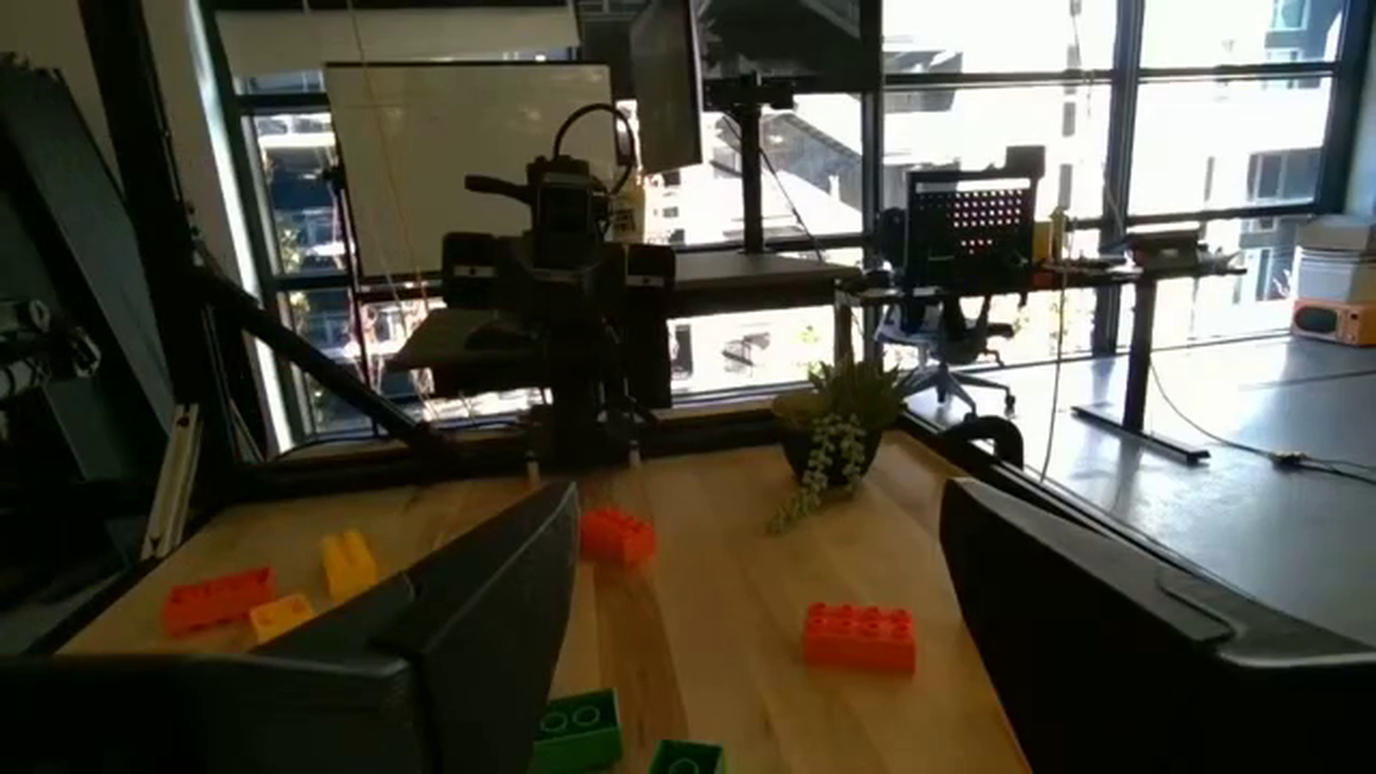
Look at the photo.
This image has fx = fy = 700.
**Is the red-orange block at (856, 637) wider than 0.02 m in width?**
yes

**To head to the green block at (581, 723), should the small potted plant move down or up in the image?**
down

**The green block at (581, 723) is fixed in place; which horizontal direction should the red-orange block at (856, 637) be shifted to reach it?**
left

